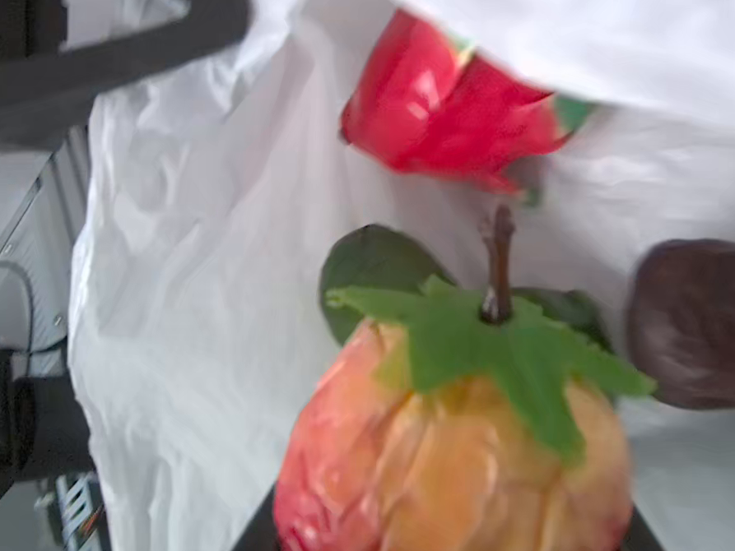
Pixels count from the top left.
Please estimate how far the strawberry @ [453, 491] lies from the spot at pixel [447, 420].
0.7 cm.
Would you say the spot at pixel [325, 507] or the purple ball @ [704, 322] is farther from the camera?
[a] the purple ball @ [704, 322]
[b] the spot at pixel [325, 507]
[a]
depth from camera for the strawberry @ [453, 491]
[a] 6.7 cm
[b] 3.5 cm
[a]
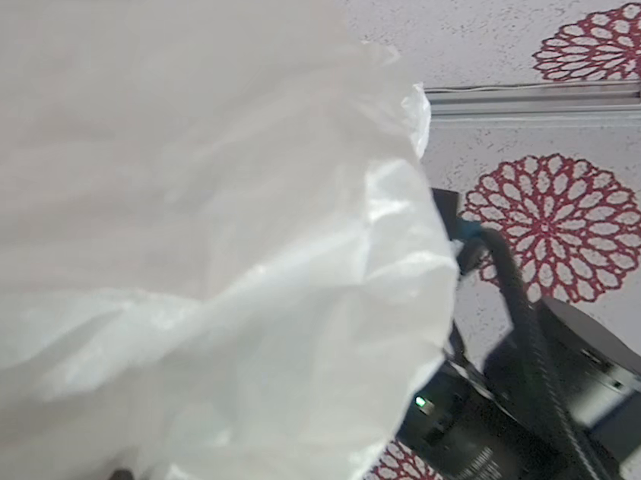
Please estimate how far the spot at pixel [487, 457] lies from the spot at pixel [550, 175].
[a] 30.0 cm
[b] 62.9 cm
[b]
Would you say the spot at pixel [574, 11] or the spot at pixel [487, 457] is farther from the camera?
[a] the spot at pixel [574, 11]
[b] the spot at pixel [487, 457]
[a]
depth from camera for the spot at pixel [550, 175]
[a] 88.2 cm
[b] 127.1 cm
[a]
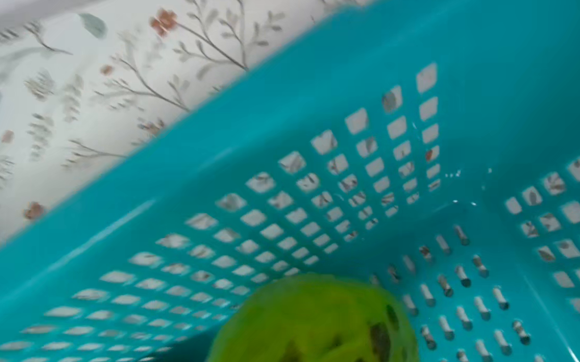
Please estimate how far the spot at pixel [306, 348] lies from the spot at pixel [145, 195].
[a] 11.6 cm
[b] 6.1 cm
[b]
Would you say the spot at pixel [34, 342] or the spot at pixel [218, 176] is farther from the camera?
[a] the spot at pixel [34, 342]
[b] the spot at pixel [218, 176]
[a]
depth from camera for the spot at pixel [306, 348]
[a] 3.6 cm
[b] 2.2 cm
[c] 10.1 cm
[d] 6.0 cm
[c]
